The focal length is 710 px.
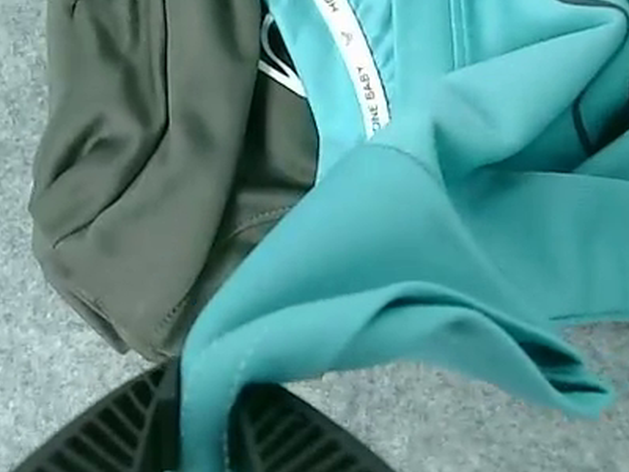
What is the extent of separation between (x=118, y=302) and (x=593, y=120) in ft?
0.555

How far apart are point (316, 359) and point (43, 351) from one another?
216 millimetres

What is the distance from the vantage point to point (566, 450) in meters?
0.254

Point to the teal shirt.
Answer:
(483, 239)

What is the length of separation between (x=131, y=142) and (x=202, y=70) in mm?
36

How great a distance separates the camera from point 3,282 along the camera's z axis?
306 millimetres

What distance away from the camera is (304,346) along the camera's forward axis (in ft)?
0.399

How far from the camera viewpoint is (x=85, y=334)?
297 millimetres

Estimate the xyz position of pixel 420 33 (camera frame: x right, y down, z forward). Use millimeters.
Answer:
(34, -66, 238)

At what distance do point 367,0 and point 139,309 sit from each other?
133 millimetres

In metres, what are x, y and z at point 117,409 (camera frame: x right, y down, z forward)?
(-0.031, 0.028, 0.109)

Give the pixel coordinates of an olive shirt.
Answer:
(153,131)

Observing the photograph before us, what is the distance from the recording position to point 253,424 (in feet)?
0.369

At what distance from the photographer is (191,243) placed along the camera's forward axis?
0.247m

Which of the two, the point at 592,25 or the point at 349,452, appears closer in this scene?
the point at 349,452

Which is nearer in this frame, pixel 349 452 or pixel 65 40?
pixel 349 452

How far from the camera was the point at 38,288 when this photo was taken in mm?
303

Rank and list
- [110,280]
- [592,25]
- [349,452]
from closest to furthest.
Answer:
1. [349,452]
2. [592,25]
3. [110,280]

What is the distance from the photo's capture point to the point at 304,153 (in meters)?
0.261
